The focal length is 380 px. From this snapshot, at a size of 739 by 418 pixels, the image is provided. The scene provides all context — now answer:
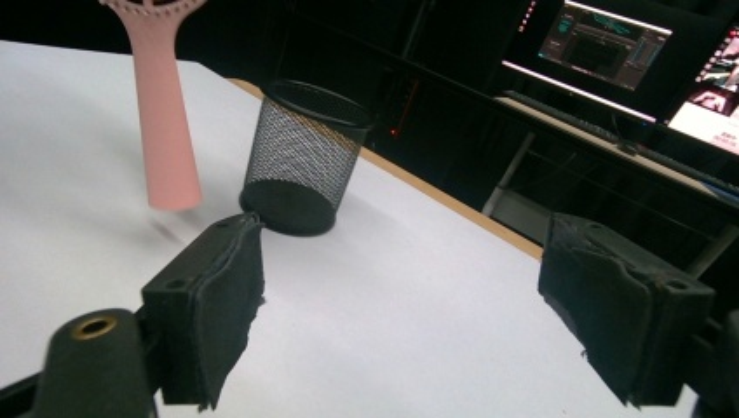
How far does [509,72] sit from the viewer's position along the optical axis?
5.029 feet

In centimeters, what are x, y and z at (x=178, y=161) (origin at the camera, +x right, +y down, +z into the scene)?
(-11.2, -2.8, 22.2)

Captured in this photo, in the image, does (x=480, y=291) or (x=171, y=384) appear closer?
(x=171, y=384)

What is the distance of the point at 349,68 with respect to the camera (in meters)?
1.673

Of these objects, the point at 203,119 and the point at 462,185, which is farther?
the point at 462,185

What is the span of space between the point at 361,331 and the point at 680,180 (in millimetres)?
1098

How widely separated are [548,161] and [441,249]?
4.679 ft

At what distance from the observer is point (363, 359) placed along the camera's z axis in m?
0.214

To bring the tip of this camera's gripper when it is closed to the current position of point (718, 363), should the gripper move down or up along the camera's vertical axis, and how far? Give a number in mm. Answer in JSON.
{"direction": "down", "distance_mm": 17}

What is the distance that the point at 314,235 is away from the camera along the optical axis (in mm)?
305

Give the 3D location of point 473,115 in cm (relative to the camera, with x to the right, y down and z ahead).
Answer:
(47.2, -42.1, 171.2)

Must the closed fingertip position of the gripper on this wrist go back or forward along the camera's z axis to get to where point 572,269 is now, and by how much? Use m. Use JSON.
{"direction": "back", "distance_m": 0.029}

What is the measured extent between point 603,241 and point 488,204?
1.700 m

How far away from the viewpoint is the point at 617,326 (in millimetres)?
70

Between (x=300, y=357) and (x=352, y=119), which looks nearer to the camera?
(x=300, y=357)

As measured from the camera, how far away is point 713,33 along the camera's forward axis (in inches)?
48.84

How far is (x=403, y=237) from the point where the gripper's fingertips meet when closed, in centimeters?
24.5

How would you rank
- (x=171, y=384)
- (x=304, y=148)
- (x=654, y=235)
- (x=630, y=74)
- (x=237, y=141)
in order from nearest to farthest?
(x=171, y=384) < (x=304, y=148) < (x=237, y=141) < (x=630, y=74) < (x=654, y=235)

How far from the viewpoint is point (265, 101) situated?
0.263 metres

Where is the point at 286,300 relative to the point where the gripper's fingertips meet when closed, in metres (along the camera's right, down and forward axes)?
(-0.059, 0.050, 0.121)

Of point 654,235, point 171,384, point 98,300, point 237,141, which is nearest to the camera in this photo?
point 171,384

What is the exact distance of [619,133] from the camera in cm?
142.4

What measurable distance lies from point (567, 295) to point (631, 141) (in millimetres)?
1551

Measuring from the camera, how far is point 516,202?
170.0 centimetres

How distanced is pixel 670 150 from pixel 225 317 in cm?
172.0

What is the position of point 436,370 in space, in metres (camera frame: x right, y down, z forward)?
(0.041, 0.096, 0.226)

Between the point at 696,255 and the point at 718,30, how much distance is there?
0.788 m
